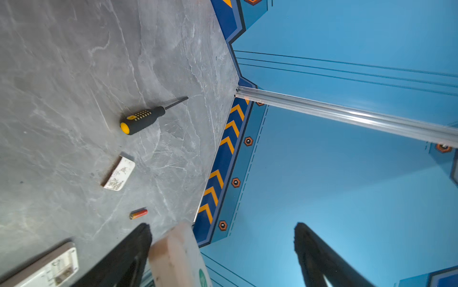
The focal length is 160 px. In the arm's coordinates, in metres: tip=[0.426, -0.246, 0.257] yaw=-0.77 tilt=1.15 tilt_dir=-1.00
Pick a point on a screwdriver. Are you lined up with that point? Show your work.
Screwdriver: pixel (142, 118)
Going straight down, the gripper lands at: (18, 129)
Gap right in the picture ≈ 0.126 m
Gap up in the picture ≈ -0.049 m (as if seen from straight overhead; perspective puts the point's pixel above the landing spot)
Picture right, in the arm's axes = (cos(yaw), sin(yaw)) = (cos(-0.77), sin(-0.77)) = (0.718, -0.696)
Picture up, in the arm's axes = (-sin(yaw), cos(yaw)) = (0.696, 0.718)
Move = gap right × picture right + gap up × picture up = 0.126 × (0.718, -0.696) + (-0.049) × (0.696, 0.718) = (0.056, -0.123) m
Target = tip + move = (0.426, -0.246) + (0.056, -0.123) = (0.482, -0.369) m
Length of the move = √(0.056² + (-0.123)²) = 0.135 m
Lined up (within 0.02 m)? 0.135 ≥ 0.02, so no
